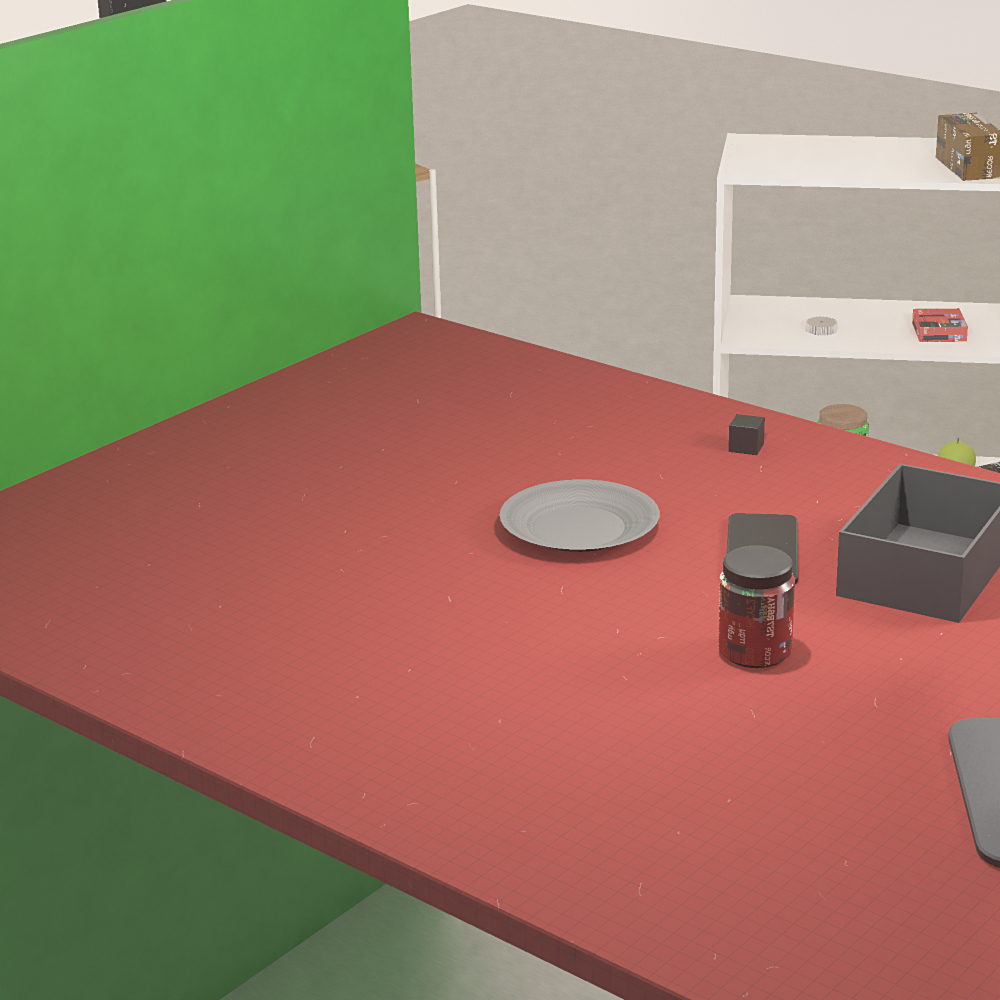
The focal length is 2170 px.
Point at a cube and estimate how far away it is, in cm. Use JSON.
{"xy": [746, 434], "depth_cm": 246.1}
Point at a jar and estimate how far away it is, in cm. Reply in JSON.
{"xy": [756, 606], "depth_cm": 200.1}
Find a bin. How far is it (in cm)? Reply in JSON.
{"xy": [924, 523], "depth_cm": 228.0}
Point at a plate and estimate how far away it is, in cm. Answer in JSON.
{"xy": [579, 514], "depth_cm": 233.1}
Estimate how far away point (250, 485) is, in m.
2.427
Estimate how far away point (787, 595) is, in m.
2.008
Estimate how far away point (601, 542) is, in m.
2.270
